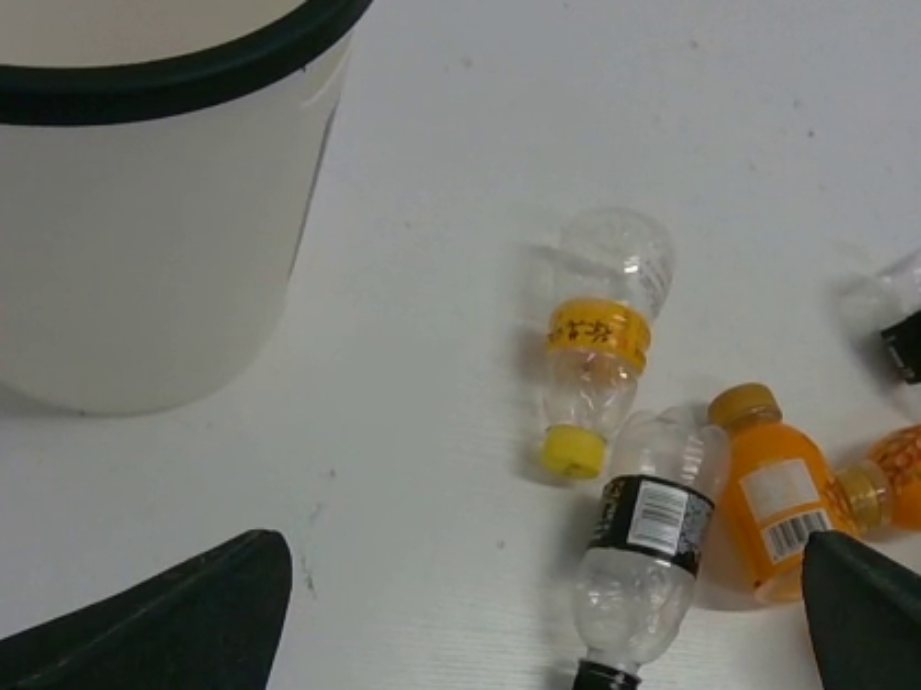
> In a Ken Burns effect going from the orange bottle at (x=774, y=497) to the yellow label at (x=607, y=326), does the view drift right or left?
left
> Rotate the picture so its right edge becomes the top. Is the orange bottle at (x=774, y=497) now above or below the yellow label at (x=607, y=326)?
above
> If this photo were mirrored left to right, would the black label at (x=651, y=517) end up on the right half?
no
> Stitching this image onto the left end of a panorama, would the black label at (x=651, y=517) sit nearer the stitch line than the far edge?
yes
